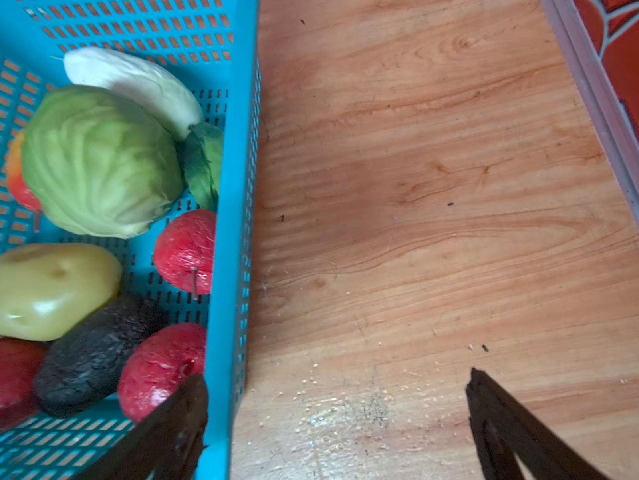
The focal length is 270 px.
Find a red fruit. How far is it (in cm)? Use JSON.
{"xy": [159, 365], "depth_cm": 16.4}
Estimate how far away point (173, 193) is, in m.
0.210
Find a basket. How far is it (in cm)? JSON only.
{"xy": [230, 208], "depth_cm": 13.0}
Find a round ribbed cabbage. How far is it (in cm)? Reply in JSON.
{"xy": [97, 162], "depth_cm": 16.7}
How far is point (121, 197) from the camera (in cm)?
17.8
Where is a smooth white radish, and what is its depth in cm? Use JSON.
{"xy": [130, 83], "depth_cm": 22.0}
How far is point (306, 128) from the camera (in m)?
0.254
